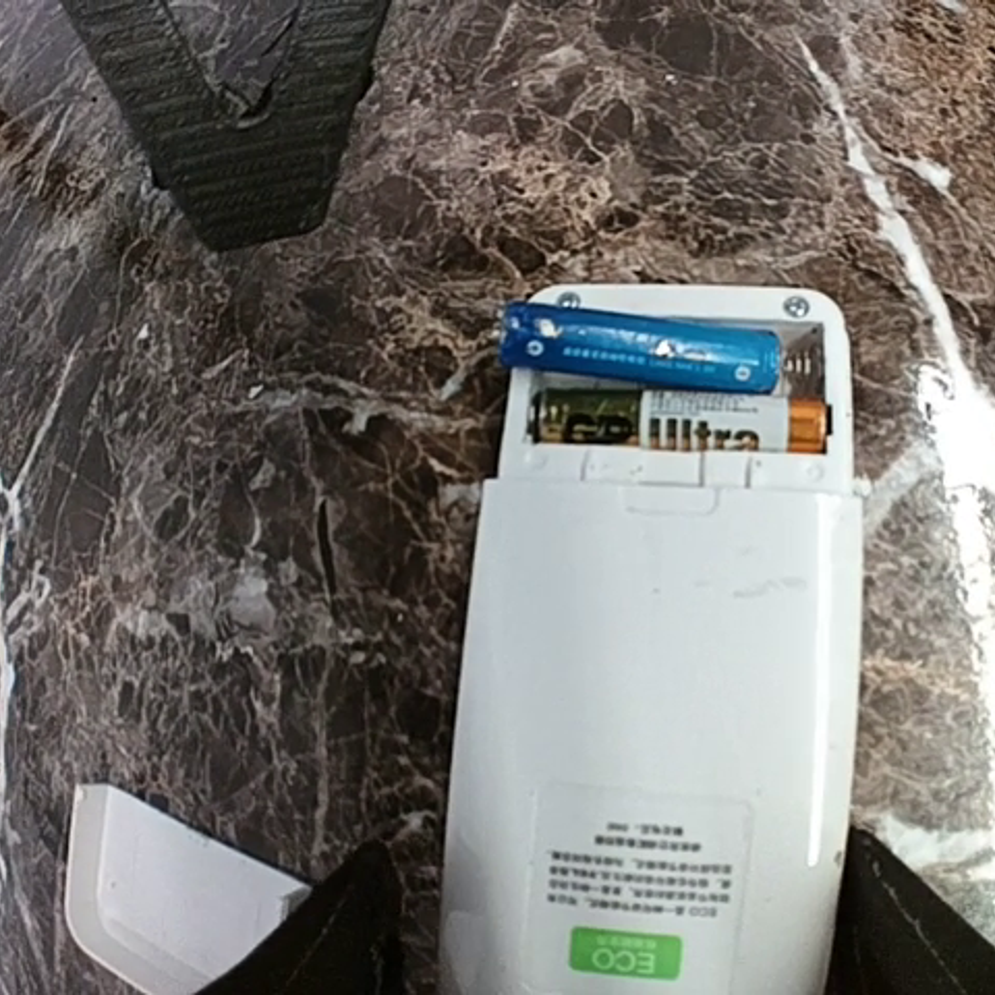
Distance from the fingertips to the blue battery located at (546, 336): 79 millimeters.
